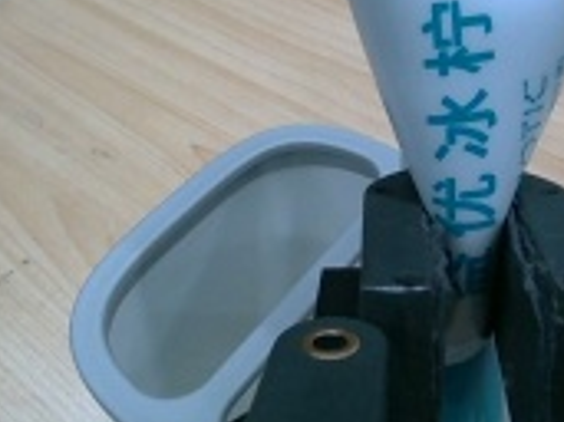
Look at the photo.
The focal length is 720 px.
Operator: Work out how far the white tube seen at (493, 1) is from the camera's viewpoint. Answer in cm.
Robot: Somewhere near 7.4 centimetres.
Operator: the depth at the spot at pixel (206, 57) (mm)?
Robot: Approximately 362 millimetres.
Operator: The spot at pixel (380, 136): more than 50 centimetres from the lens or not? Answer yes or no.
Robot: No
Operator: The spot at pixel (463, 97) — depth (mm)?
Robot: It's roughly 80 millimetres from the lens.
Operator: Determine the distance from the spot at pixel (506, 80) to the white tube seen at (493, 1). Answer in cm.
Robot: Roughly 0.9 centimetres.
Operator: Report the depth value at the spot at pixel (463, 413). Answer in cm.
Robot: It's 9.6 centimetres away.
